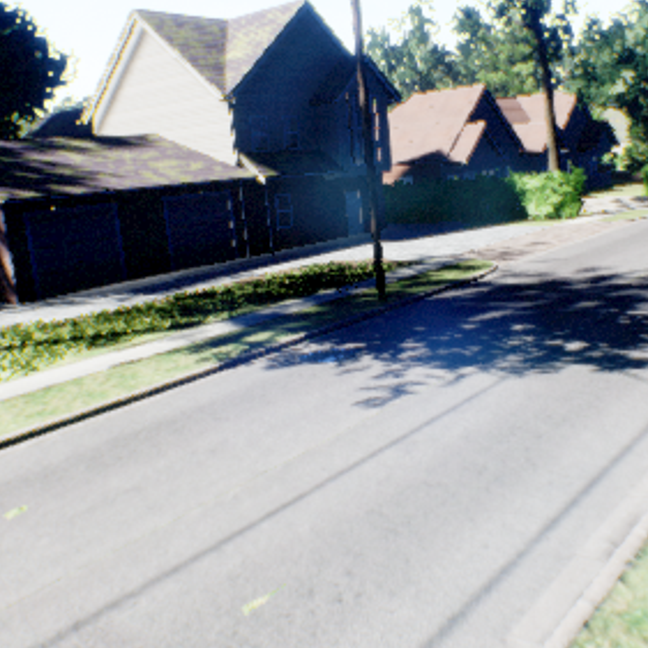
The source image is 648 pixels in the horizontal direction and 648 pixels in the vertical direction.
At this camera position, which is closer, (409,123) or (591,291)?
(591,291)

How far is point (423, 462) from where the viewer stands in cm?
907

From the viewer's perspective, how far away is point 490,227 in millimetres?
35334

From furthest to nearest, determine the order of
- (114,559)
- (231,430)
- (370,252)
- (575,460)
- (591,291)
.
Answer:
(370,252) > (591,291) > (231,430) > (575,460) > (114,559)

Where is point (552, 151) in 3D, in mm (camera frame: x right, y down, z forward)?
(11571, -8790, 35763)

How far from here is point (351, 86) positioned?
3519 cm

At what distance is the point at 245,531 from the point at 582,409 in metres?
5.04

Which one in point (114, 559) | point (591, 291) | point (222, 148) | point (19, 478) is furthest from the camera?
point (222, 148)

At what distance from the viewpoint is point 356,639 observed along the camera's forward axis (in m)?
5.97

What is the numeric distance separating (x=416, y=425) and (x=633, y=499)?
11.1ft

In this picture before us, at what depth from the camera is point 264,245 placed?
33335 millimetres

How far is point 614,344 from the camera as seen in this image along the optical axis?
1307cm

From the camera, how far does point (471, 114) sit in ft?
147

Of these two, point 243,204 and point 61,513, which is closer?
point 61,513

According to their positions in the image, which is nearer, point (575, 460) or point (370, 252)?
point (575, 460)

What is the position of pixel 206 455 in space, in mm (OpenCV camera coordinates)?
(-1519, 1710, 10165)

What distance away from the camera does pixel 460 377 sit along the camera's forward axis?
12.2 meters

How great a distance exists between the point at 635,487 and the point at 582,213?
32634mm

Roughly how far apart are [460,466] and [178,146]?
27674mm

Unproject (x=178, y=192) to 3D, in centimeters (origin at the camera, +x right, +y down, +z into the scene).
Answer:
(-567, -535, 2978)

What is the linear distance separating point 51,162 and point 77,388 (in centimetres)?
1675

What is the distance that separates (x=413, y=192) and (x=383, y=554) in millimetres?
35216

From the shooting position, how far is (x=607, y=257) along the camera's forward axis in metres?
22.7
